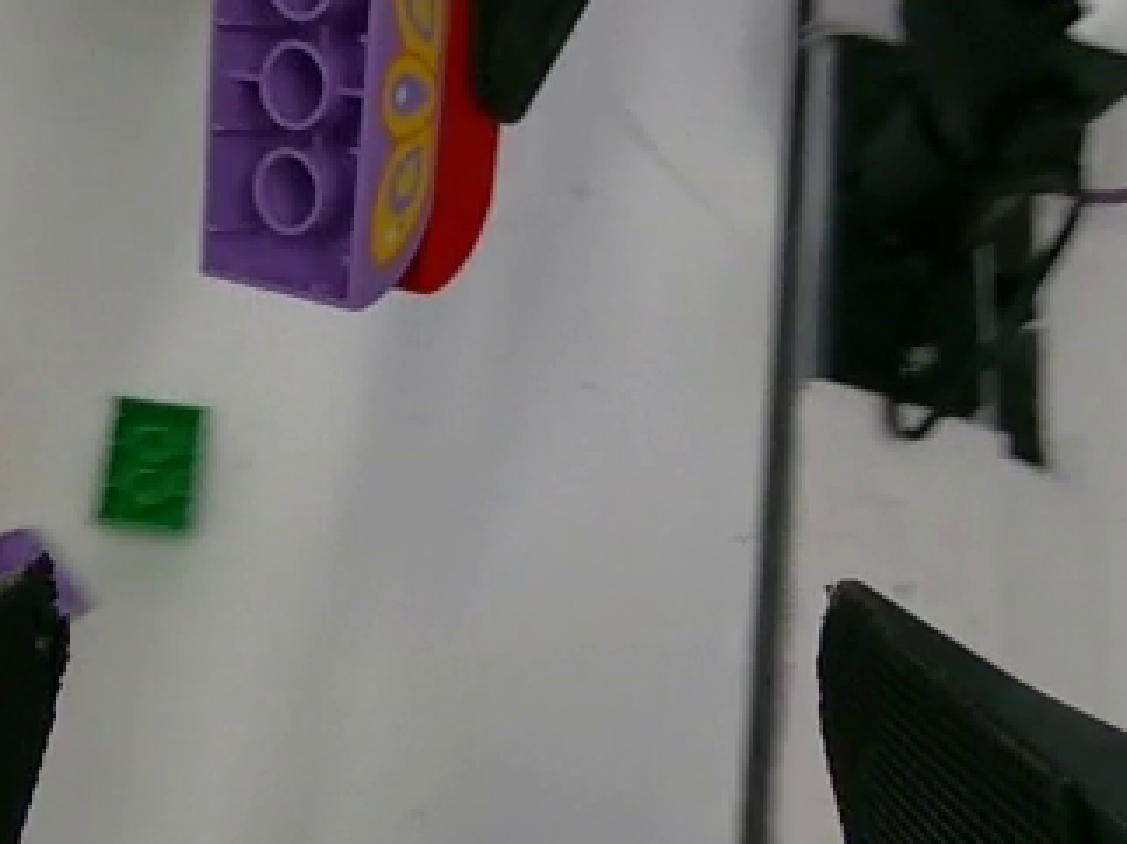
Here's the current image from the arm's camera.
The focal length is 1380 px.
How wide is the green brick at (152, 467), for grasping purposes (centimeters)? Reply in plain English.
Edge to edge, the green brick at (152, 467) spans 3.1 centimeters.

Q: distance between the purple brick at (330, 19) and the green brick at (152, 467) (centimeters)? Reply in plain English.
The actual distance between the purple brick at (330, 19) and the green brick at (152, 467) is close to 28.1 centimeters.

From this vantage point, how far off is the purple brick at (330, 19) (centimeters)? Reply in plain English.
The depth of the purple brick at (330, 19) is 20.1 centimeters.

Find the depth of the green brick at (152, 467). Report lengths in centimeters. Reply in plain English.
Seen from the camera, the green brick at (152, 467) lies at a depth of 45.7 centimeters.

